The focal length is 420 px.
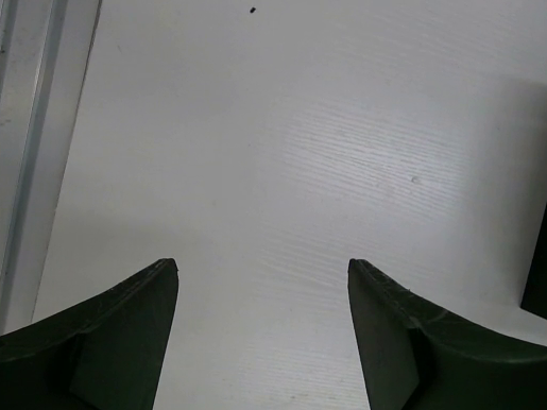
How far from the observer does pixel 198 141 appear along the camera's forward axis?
29.4 cm

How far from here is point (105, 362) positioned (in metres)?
0.088

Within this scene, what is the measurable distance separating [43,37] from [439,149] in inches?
11.69

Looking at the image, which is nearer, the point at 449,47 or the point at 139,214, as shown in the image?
the point at 139,214

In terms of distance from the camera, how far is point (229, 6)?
290mm

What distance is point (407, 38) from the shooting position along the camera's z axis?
0.313 meters

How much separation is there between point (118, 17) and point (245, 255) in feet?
0.600

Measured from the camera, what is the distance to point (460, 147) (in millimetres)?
327

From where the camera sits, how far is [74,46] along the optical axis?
288 mm

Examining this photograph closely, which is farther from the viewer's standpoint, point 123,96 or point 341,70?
point 341,70

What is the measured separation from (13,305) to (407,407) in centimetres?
30.5

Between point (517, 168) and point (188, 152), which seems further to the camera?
point (517, 168)

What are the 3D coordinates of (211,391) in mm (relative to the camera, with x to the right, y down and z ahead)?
(-47, 141, 308)

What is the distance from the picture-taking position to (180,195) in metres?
0.294

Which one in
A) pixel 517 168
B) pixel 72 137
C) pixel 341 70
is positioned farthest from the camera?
pixel 517 168

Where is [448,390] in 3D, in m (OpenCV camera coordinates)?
(0.027, 0.028, 0.062)

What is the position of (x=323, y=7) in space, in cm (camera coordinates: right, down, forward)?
(3.6, -14.0, 30.1)

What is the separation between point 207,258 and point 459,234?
20.1cm

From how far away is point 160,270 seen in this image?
13.0 cm

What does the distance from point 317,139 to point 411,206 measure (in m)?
0.092

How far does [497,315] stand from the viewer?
345 millimetres

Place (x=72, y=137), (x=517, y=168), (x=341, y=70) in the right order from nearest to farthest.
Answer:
(x=72, y=137)
(x=341, y=70)
(x=517, y=168)

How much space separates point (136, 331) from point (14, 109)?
250mm
